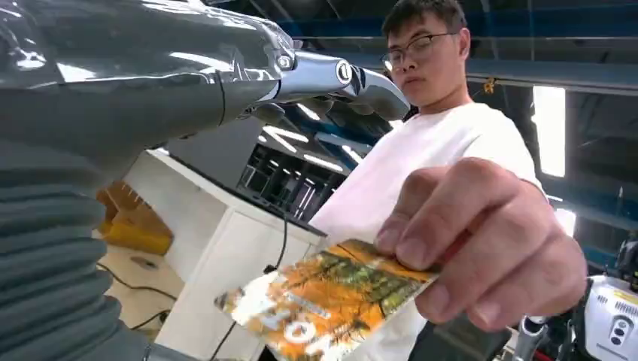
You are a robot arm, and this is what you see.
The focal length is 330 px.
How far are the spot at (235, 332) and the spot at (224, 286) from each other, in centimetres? roughly 9.2 cm
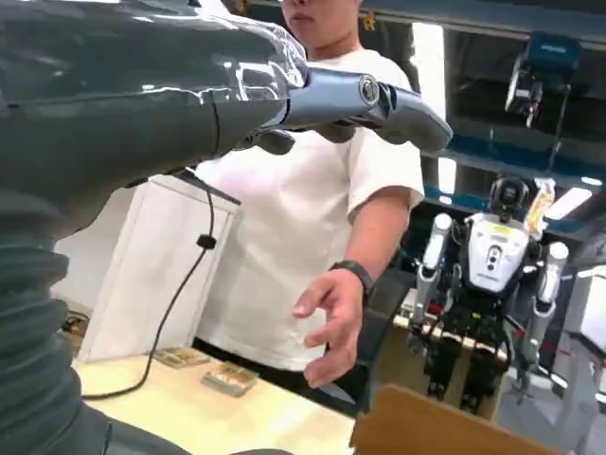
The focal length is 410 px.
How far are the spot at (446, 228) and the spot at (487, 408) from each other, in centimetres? roughly 95.7 cm
